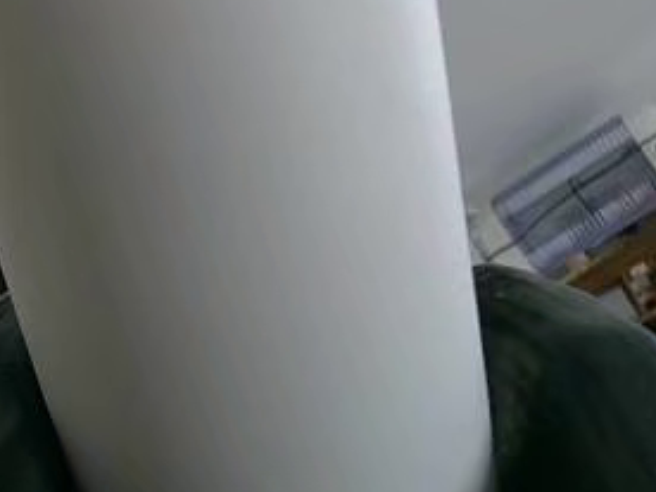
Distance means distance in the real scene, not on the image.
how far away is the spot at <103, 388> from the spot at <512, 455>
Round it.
1 inch.

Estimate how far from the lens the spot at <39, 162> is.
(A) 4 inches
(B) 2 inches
B

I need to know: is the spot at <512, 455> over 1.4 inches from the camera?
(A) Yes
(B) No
A

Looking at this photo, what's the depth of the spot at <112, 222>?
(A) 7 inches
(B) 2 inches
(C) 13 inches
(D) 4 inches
B

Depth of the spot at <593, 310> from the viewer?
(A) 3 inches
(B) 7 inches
A

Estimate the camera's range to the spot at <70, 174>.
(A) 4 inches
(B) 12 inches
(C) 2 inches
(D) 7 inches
C

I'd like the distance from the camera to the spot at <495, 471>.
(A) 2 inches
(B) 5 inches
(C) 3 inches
C

